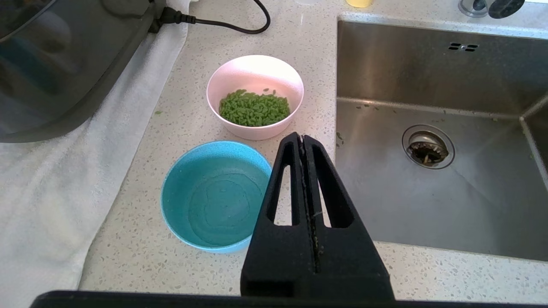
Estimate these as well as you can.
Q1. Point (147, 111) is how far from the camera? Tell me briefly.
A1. Point (147, 111) sits about 385 mm away.

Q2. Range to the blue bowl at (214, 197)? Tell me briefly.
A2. It's roughly 306 mm from the lens.

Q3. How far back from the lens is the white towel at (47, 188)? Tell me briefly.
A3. Maybe 325 mm.

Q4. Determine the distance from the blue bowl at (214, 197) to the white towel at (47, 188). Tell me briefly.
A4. Best guess: 205 mm.

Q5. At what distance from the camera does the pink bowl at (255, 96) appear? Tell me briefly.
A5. Looks like 379 mm.

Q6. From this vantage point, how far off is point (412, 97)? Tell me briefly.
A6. Approximately 520 mm.

